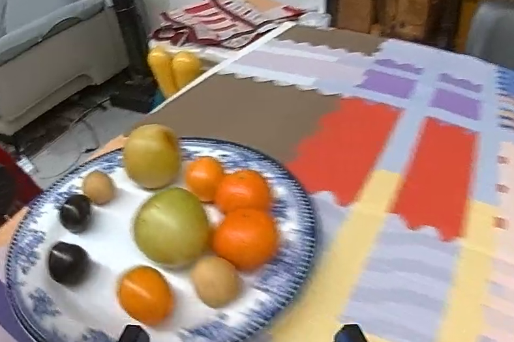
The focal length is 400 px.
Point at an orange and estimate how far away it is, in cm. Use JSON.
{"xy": [248, 236], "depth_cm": 23.1}
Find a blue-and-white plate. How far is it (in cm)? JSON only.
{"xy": [77, 322], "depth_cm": 21.8}
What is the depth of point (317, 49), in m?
0.530
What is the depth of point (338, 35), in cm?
58.0
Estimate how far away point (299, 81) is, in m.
0.449
